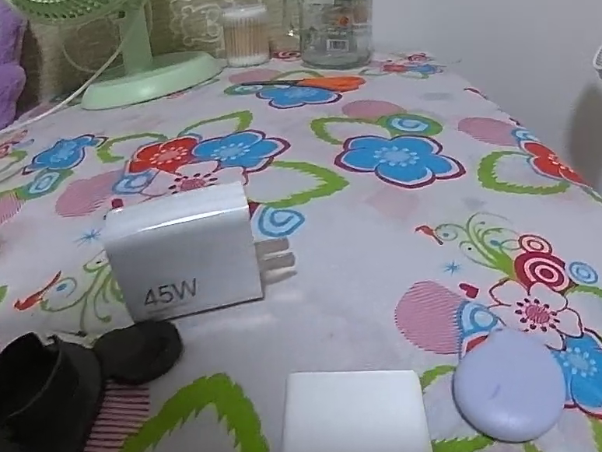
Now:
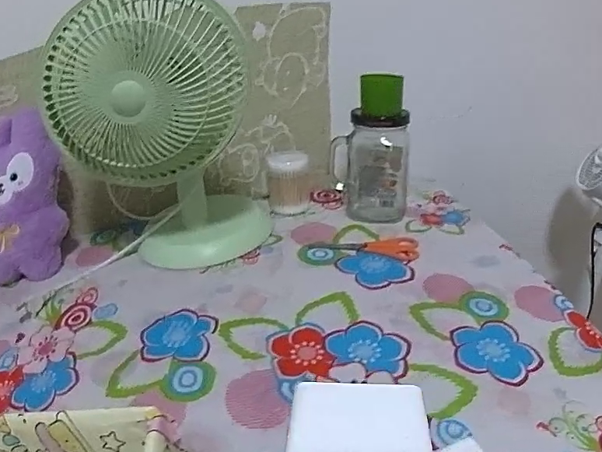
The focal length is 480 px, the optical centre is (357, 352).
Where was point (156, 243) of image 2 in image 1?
[94, 89]
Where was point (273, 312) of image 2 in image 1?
[162, 128]
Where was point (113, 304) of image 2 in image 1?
[32, 139]
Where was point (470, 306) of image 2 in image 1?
[391, 123]
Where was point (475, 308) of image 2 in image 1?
[397, 124]
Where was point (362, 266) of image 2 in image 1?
[285, 94]
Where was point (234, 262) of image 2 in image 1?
[158, 99]
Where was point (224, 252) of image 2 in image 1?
[153, 92]
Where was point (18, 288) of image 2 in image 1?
out of view
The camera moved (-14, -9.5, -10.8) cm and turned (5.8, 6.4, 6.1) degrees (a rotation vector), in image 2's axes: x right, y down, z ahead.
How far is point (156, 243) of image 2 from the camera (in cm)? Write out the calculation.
In image 1: (94, 89)
Lens distortion: too large to triangulate
Depth by eye: about 52.5 cm
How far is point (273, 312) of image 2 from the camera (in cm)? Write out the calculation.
In image 1: (162, 128)
Lens distortion: too large to triangulate
Depth by eye: about 45.0 cm
